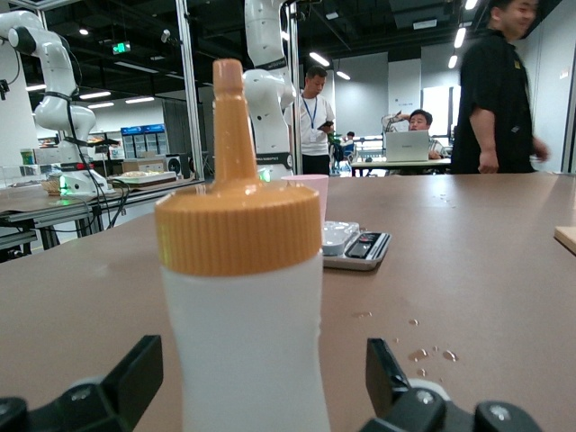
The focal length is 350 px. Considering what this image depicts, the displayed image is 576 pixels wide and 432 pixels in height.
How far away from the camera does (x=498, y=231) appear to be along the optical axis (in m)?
0.631

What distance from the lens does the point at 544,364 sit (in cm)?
26.6

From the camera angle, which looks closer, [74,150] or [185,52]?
[74,150]

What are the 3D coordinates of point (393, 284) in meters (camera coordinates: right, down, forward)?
(0.126, 0.082, 0.425)

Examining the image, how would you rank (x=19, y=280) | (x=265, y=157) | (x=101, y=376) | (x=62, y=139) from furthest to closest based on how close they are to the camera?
1. (x=62, y=139)
2. (x=265, y=157)
3. (x=19, y=280)
4. (x=101, y=376)

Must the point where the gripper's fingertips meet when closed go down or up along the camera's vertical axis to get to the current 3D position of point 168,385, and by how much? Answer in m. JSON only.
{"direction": "down", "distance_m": 0.069}

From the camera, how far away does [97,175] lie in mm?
1532

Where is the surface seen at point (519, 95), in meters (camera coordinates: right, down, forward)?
(1.036, -0.551, 1.558)

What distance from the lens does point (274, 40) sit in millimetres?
1044

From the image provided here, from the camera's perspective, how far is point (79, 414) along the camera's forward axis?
9.6cm

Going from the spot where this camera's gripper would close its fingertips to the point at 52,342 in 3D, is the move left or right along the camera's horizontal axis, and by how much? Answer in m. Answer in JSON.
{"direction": "left", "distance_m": 0.220}

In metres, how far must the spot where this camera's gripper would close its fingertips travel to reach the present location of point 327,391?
0.115

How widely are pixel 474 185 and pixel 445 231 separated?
68.7 cm

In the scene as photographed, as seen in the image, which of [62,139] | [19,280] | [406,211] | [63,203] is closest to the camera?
[19,280]

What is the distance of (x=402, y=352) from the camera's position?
29.0 centimetres

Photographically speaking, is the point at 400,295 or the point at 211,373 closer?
the point at 211,373

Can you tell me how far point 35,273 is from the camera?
537mm

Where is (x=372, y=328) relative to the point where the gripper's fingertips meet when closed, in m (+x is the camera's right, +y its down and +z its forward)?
(0.089, 0.046, 0.168)

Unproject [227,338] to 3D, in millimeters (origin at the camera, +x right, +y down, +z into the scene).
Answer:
(-18, 34, 97)

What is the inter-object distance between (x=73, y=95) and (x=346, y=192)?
1.253m

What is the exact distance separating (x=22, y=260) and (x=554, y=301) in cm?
78.7

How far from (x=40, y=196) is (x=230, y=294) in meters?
1.886

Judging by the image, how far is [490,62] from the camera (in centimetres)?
154.3

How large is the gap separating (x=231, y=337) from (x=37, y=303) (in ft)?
1.466

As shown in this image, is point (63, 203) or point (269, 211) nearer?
point (269, 211)

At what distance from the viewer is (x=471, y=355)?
0.924 feet

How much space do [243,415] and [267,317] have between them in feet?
0.104
